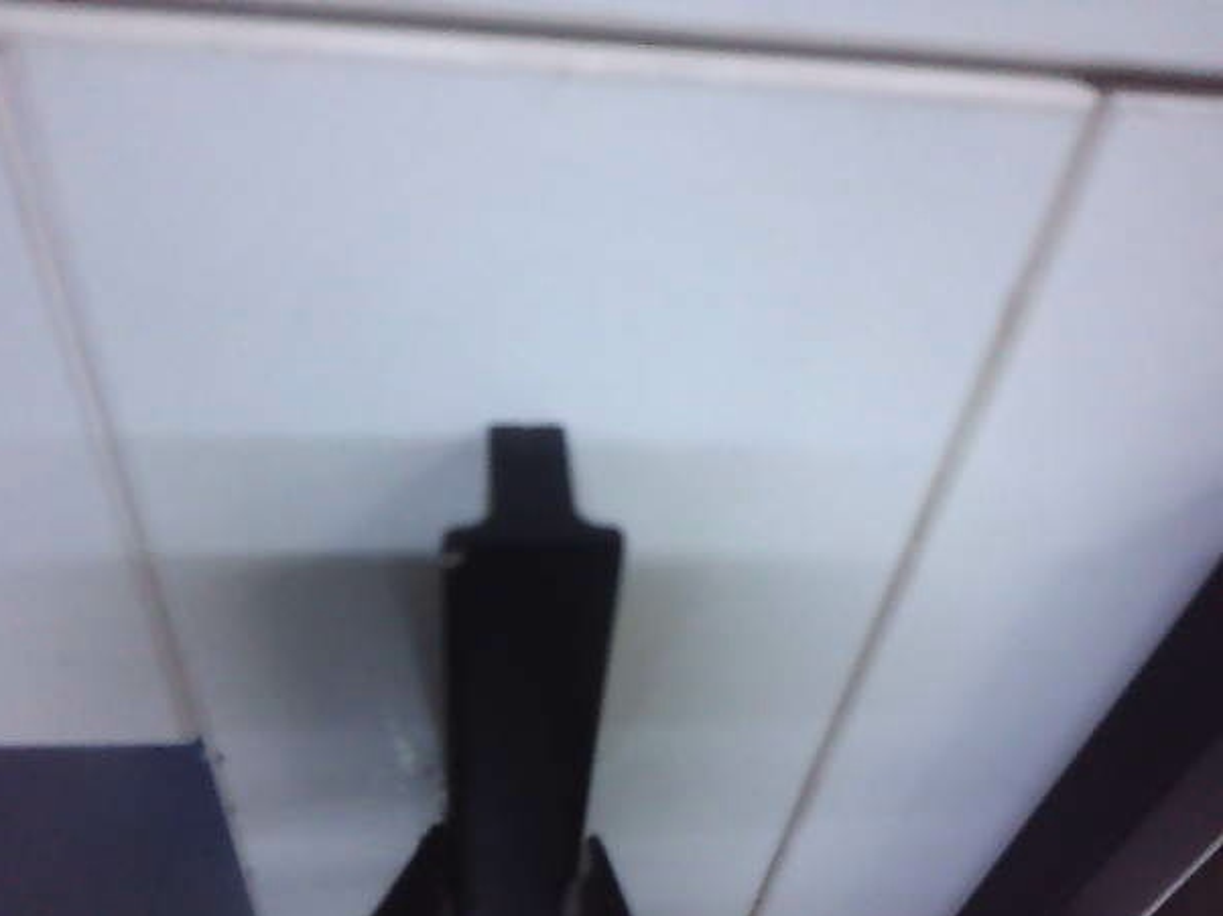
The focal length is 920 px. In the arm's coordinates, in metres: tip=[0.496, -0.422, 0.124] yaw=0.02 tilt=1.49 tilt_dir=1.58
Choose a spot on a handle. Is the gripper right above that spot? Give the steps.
Handle: at (527, 673)
Spot straight below the gripper: (499, 858)
Offset right in the picture ≈ 0.003 m
Offset up in the picture ≈ 0.001 m
Picture right, in the arm's axes = (cos(yaw), sin(yaw)) = (cos(0.02), sin(0.02)) = (1.000, 0.020)
Picture up, in the arm's axes = (-sin(yaw), cos(yaw)) = (-0.020, 1.000)
Move = offset right · picture right + offset up · picture up = 0.003 · (1.000, 0.020) + 0.001 · (-0.020, 1.000) = (0.003, 0.001) m
Target = tip + move = (0.496, -0.422) + (0.003, 0.001) = (0.499, -0.421) m
Length of the move = √(0.003² + 0.001²) = 0.003 m
Lined up (within 0.02 m)? 0.003 < 0.02, so yes
